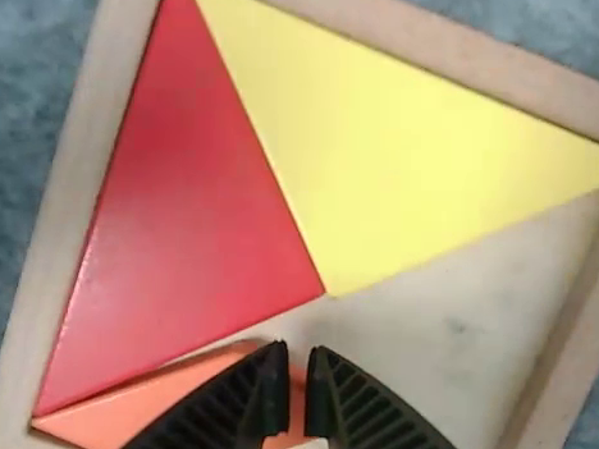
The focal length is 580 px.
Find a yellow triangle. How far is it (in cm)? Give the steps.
Location: (399, 164)
Edge pixels: (325, 287), (416, 68)
Apparent span = √((416 - 325)² + (287 - 68)²) = 237 px
Real span ≈ 4.7 cm
Depth = focal length · real span / apparent span = 580 · 4.7 / 237 = 11.5 cm
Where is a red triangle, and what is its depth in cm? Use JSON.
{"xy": [197, 256], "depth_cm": 12.1}
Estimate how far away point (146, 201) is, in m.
0.118
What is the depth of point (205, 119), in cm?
11.5
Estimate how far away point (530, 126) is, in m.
0.117
